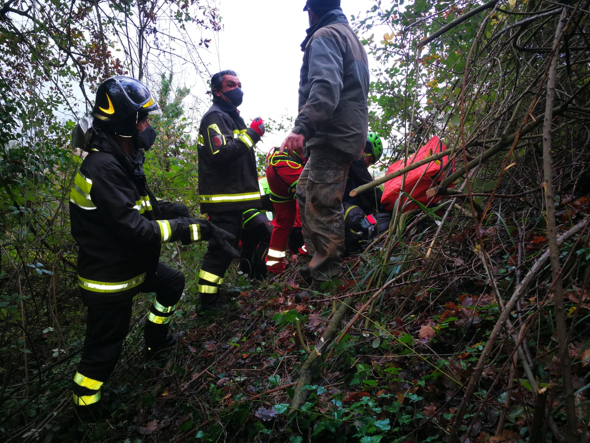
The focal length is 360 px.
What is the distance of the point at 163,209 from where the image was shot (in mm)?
3359

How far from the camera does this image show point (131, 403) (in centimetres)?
272

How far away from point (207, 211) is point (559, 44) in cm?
354

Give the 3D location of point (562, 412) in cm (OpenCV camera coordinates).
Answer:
(101, 72, 133)

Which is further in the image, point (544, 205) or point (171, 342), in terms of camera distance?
point (171, 342)

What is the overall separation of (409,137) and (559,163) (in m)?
1.23

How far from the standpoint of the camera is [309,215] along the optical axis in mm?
3271

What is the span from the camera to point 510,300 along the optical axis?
1.30 metres

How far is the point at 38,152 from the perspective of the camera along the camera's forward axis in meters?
3.47

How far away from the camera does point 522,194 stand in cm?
208

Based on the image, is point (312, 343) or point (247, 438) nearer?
point (247, 438)

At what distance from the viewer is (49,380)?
9.75 ft

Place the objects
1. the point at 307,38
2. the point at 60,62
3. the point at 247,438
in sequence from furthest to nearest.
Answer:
1. the point at 60,62
2. the point at 307,38
3. the point at 247,438

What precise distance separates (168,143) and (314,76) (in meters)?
5.46

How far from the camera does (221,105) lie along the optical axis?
170 inches

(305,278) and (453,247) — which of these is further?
(305,278)

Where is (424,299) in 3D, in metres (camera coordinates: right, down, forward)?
(0.88, 0.53, 2.42)

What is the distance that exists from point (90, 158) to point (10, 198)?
5.47 ft

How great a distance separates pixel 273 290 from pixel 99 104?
2.46 meters

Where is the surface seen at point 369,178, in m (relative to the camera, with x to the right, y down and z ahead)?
(0.92, -0.52, 4.36)

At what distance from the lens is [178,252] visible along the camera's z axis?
17.5ft

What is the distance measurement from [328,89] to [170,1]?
7.56 feet

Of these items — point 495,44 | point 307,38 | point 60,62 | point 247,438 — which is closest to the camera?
point 247,438
